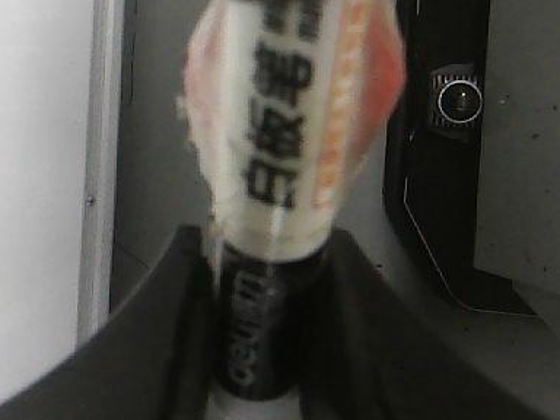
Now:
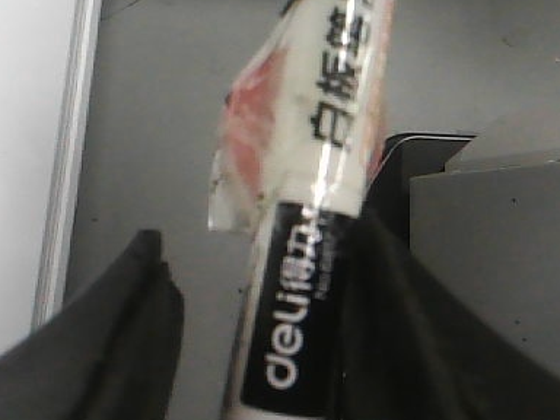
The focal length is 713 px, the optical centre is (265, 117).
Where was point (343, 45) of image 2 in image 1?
moved
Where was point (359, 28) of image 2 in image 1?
moved
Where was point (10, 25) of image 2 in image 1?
out of view
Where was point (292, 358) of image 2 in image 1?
moved
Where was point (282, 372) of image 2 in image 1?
moved
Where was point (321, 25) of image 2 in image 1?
moved
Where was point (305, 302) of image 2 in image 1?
moved
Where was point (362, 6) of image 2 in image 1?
moved
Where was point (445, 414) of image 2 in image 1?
on the gripper
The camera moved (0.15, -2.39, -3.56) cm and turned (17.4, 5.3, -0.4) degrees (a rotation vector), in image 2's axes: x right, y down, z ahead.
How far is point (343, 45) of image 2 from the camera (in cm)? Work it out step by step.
In image 1: it moved, so can't triangulate
Estimated depth: about 11.3 cm
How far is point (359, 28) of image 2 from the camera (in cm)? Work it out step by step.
In image 1: it moved, so can't triangulate
Estimated depth: about 11.3 cm
